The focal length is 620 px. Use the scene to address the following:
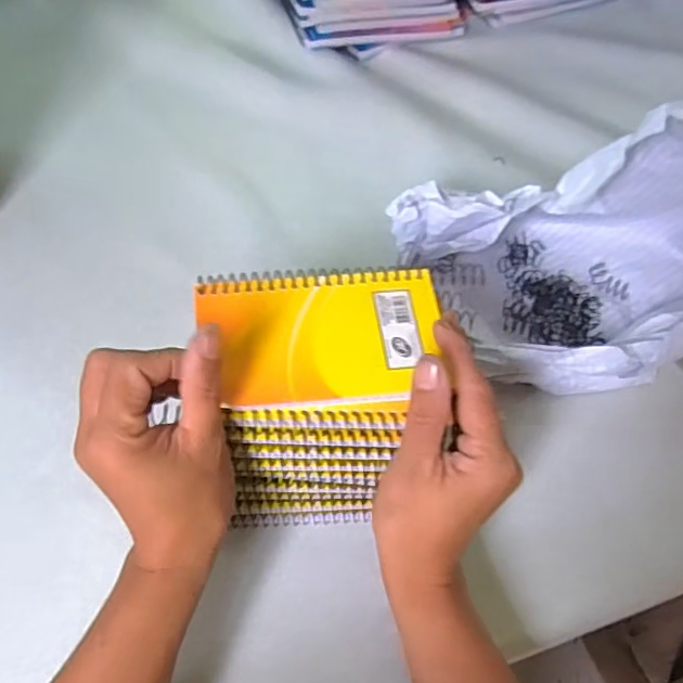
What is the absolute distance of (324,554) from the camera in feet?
1.213

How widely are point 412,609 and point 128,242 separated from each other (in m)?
0.365

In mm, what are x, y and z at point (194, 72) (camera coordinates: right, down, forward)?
(-138, -243, 615)

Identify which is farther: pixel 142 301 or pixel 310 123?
pixel 310 123

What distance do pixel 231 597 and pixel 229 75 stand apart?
477 mm

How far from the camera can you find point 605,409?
1.420 feet

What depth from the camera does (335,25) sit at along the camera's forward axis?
2.084ft

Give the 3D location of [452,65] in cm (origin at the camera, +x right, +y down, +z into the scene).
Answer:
(10.7, -26.2, 66.3)

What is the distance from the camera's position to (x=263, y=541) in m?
0.370

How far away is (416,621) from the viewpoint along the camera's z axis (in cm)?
29.9

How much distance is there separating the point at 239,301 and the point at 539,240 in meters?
0.284

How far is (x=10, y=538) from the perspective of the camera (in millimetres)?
366

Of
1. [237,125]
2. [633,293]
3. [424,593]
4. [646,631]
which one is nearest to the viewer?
[424,593]

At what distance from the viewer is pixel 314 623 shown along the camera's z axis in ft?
1.137

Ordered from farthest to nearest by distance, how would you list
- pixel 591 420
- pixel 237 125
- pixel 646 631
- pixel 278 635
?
1. pixel 646 631
2. pixel 237 125
3. pixel 591 420
4. pixel 278 635

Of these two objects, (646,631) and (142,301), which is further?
(646,631)

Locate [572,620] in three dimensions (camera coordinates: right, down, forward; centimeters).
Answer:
(14.2, 17.2, 36.0)

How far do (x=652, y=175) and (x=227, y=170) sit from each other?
32.6 cm

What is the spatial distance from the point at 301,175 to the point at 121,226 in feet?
0.516

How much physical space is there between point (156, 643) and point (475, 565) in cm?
19.8

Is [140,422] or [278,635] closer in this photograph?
[140,422]

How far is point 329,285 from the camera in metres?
0.350

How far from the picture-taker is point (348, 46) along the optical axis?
2.154 feet
